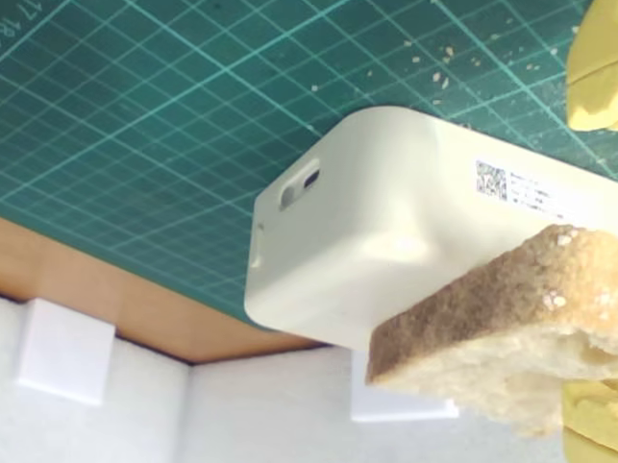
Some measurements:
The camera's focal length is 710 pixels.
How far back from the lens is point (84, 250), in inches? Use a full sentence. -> Point (84, 250) lies at roughly 16.2 in from the camera.
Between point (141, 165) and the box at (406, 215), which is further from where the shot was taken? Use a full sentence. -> Depth comparison of the box at (406, 215) and point (141, 165): the farther is point (141, 165).
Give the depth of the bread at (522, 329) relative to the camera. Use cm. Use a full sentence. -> The bread at (522, 329) sits 24.0 cm from the camera.
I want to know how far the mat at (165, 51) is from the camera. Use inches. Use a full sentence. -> The distance between the lens and the mat at (165, 51) is 10.1 in.
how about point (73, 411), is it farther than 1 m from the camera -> no
